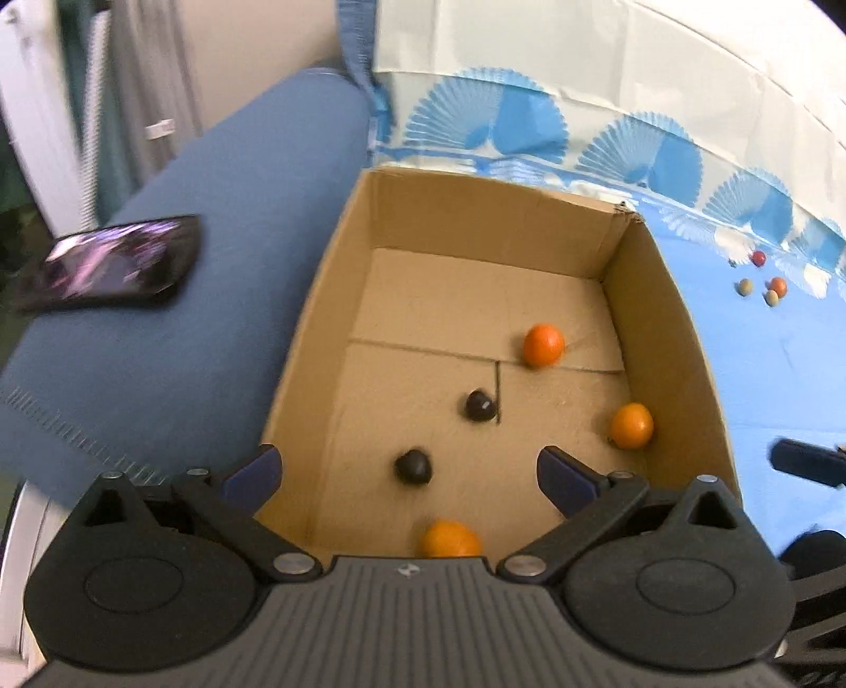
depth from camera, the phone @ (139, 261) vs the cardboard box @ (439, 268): closer
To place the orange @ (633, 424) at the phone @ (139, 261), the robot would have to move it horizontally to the left in the image.
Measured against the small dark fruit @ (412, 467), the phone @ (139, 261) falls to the left in the image.
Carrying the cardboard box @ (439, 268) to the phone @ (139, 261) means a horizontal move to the left in the frame.
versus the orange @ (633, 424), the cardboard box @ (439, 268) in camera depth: farther
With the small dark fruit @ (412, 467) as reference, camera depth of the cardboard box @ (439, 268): farther.
